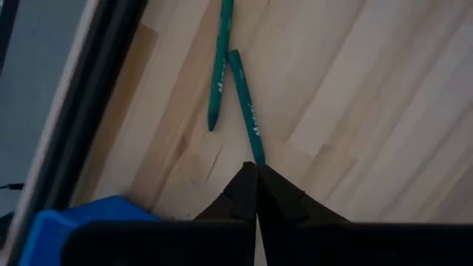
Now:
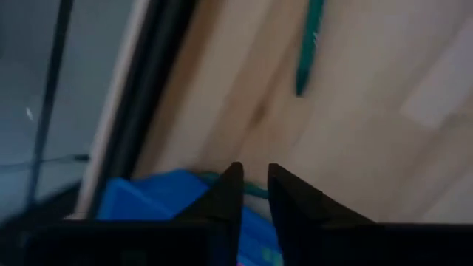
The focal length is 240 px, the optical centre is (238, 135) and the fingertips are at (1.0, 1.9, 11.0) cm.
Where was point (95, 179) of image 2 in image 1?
[28, 209]
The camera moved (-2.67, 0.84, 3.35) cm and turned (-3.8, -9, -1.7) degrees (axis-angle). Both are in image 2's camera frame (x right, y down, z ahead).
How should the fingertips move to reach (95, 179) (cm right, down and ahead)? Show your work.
Same point in image 1: (28, 209)
Lens distortion: small
Without the rotation = (28, 209) rotated by (3.8, 9, 1.7) degrees = (88, 180)
Shift in x = 88 − 95 = -7 px, too small to triangulate
Depth by eye ≈ 18.1 cm
Right of the camera = (x − centre x) × depth ÷ focal length = (95 − 238) × 18.1 ÷ 240 = -10.8 cm
Down from the camera = (y − centre y) × depth ÷ focal length = (179 − 135) × 18.1 ÷ 240 = 3.3 cm
From the fingertips = (right, down, depth) − fingertips = (-10.8, 3.3, 18.1) − (1.0, 1.9, 11.0) = (-11.8, 1.4, 7.1) cm
Is that point where the fingertips would close? no
